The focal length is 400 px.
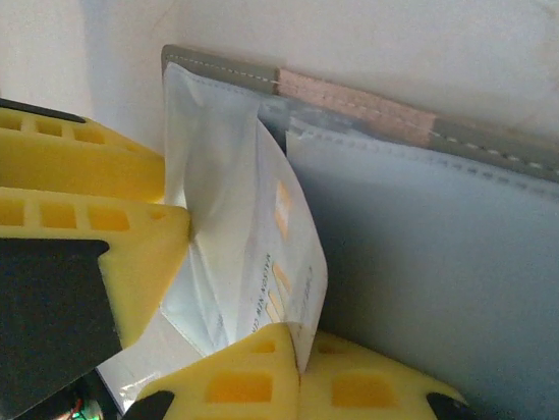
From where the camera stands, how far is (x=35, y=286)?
89mm

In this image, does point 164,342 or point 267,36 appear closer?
point 267,36

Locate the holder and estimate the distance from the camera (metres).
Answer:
[459, 255], 0.065 metres

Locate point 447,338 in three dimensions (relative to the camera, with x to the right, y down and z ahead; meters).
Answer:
(0.030, 0.023, 0.070)

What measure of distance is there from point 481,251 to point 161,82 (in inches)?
4.91

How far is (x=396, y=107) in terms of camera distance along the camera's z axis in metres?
0.07

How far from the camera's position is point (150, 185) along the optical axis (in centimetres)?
14.7

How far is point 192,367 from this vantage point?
0.07 meters

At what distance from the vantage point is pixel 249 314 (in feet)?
0.36

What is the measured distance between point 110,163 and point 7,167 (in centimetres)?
2.9

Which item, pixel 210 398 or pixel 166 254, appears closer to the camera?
pixel 210 398

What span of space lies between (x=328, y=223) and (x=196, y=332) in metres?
0.09

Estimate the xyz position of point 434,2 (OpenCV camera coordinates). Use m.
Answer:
(0.025, -0.034, 0.063)

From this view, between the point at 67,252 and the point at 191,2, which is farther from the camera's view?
the point at 191,2

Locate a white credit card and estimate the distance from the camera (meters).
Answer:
(277, 235), 0.091 meters

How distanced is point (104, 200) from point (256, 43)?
0.06 metres

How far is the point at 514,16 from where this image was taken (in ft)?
0.18

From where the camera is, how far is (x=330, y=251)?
87 millimetres

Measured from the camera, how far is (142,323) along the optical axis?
0.366 ft
